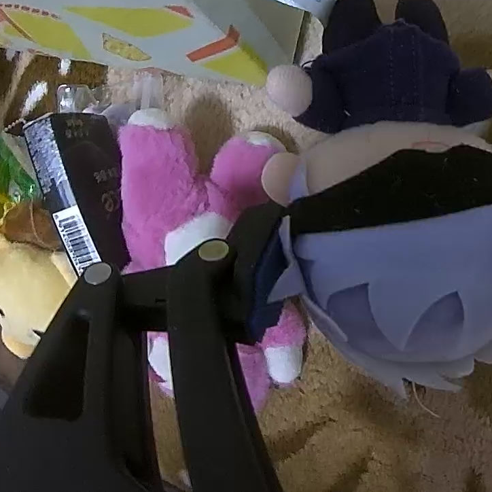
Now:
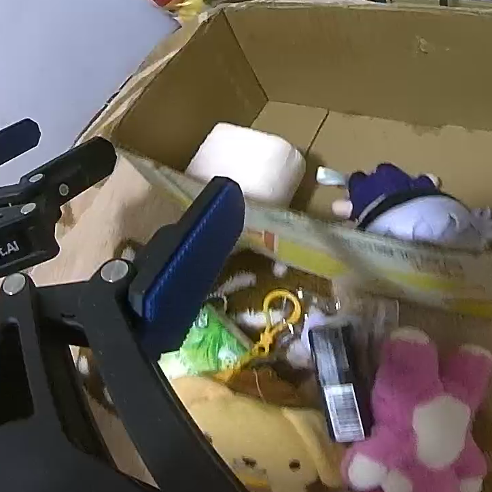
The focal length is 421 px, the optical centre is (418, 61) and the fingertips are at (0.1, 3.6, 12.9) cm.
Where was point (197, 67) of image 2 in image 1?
out of view
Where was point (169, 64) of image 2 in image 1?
out of view
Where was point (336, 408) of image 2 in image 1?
[70, 243]
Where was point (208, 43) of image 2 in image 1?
out of view
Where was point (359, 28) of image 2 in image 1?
out of view
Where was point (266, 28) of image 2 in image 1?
out of view
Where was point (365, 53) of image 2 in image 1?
out of view
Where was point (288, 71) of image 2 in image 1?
out of view
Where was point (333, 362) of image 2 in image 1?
[63, 171]
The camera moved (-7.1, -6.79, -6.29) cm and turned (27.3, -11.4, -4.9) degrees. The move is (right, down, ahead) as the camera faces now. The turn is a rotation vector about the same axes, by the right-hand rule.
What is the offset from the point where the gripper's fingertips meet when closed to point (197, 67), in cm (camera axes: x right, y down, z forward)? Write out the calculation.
In image 1: out of view, so can't triangulate
Depth by eye ~ 28.7 cm
Right of the camera ~ -16.7 cm
Down from the camera ~ 0.5 cm
Offset = (right, down, depth) - fingertips = (-16.7, 0.5, 28.7) - (0.1, 3.6, 12.9) = (-16.8, -3.1, 15.8) cm
Is that point where the fingertips would close? no
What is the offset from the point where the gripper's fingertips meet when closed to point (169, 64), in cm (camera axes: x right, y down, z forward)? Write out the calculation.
In image 1: out of view, so can't triangulate
Depth by eye ~ 26.1 cm
Right of the camera ~ -17.6 cm
Down from the camera ~ 0.3 cm
Offset = (right, down, depth) - fingertips = (-17.6, 0.3, 26.1) - (0.1, 3.6, 12.9) = (-17.7, -3.3, 13.2) cm
Is that point where the fingertips would close? no
